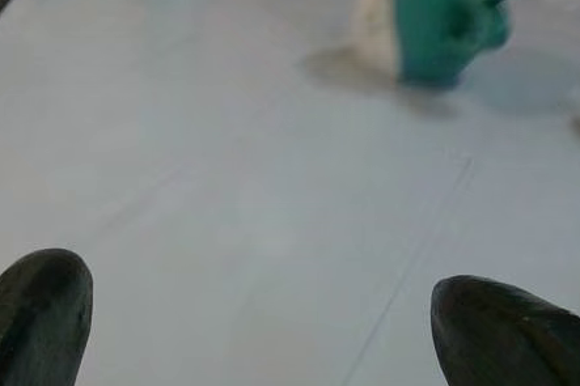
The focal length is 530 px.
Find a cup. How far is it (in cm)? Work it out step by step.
Position in the image: (444, 3)
Opposite edges: (354, 13), (507, 13)
Span in pixels = 507 − 354 = 153 px
True span ≈ 8.2 cm
Depth = focal length × true span ÷ span in pixels = 530 × 8.2 ÷ 153 = 28.4 cm
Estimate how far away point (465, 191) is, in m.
0.232
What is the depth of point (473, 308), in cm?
8.8
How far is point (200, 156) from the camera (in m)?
0.251
